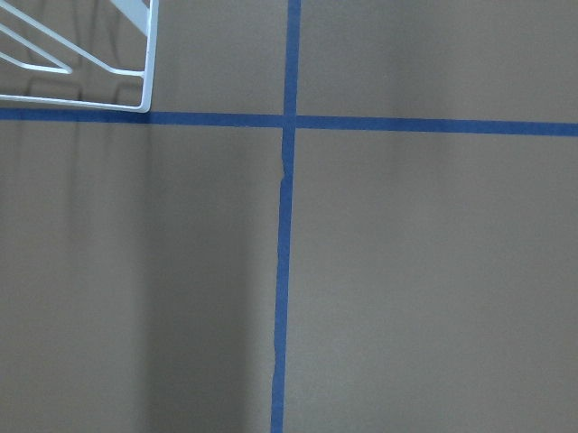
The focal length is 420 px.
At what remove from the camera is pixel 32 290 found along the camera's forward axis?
0.34 meters

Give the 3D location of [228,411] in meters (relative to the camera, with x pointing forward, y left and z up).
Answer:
(0.337, 0.049, -0.159)

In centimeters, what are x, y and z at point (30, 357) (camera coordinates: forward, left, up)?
(34.3, 21.4, -11.8)

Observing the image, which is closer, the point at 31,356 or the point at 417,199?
the point at 417,199

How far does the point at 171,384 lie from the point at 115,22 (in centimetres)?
29.2

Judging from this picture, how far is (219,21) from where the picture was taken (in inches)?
12.71

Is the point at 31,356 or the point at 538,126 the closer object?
the point at 538,126

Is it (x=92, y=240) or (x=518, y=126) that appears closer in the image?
(x=518, y=126)

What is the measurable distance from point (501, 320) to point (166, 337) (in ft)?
0.87

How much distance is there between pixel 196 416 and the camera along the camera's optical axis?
0.34m

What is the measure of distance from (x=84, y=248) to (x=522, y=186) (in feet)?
1.14

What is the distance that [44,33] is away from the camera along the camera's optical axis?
33.0 centimetres

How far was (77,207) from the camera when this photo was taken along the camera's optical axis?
336 mm

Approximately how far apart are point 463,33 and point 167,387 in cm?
36.1

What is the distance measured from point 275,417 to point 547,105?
12.63 inches

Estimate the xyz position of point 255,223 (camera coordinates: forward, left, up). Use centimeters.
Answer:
(32.9, 2.8, -0.6)

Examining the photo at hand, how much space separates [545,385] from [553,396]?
0.01 metres

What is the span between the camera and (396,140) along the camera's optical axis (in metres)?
0.32

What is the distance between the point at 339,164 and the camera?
1.062 ft

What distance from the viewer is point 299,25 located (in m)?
0.32

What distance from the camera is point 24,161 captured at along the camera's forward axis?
337mm
